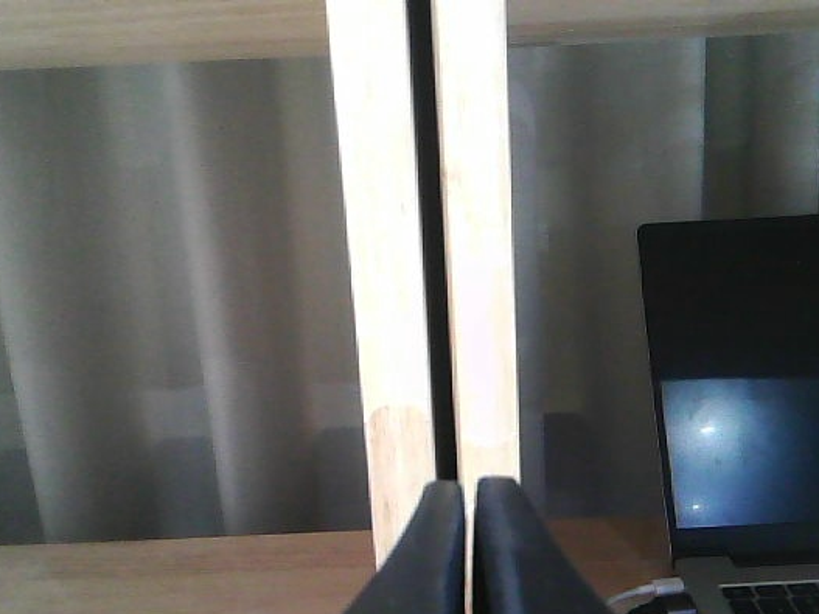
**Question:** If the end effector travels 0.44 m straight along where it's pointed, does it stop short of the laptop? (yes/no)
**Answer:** No

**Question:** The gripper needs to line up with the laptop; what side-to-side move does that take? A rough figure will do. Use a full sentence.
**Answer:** The horizontal offset in the image from the tool tip to the laptop is 0.22 m to the right.

